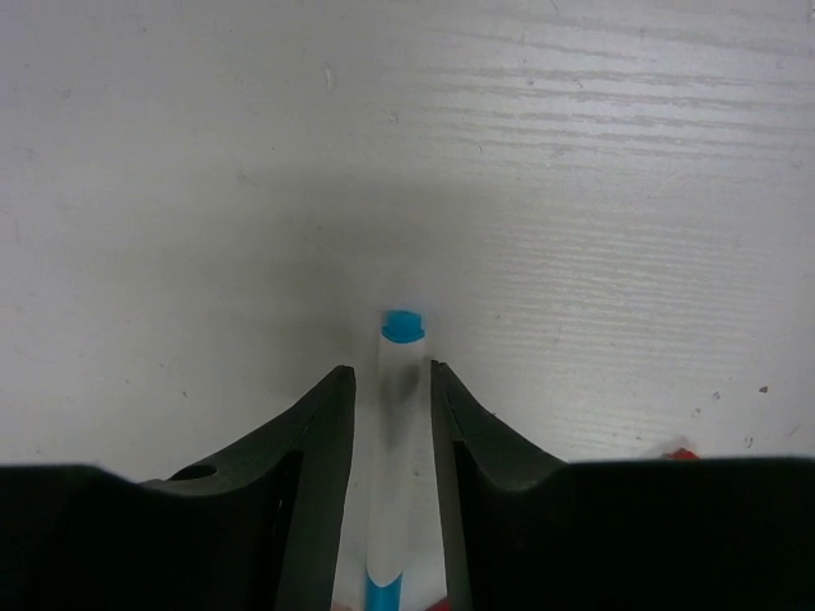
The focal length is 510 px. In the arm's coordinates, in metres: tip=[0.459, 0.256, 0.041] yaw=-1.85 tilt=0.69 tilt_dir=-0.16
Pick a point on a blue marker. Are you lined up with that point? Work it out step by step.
Blue marker: pixel (400, 337)
Spot straight below the gripper: (395, 367)
Offset right in the picture: about 0.002 m
Offset up in the picture: about 0.010 m
Picture right, in the arm's axes = (cos(yaw), sin(yaw)) = (cos(-1.85), sin(-1.85)) = (-0.276, -0.961)
Picture up, in the arm's axes = (-sin(yaw), cos(yaw)) = (0.961, -0.276)
Move = offset right * picture right + offset up * picture up = 0.002 * (-0.276, -0.961) + 0.010 * (0.961, -0.276) = (0.009, -0.005) m
New position = tip + move = (0.459, 0.256) + (0.009, -0.005) = (0.468, 0.251) m
Length of the move = sqrt(0.009^2 + (-0.005)^2) = 0.010 m
Lined up (within 0.02 m)? 0.010 < 0.02, so yes
